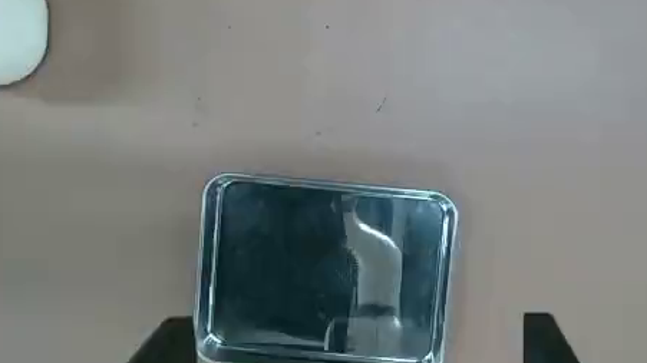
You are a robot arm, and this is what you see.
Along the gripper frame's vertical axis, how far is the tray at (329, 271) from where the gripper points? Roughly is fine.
Down: 151 mm.
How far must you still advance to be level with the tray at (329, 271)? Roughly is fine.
415 mm.
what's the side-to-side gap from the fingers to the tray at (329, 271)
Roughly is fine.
Left: 62 mm.
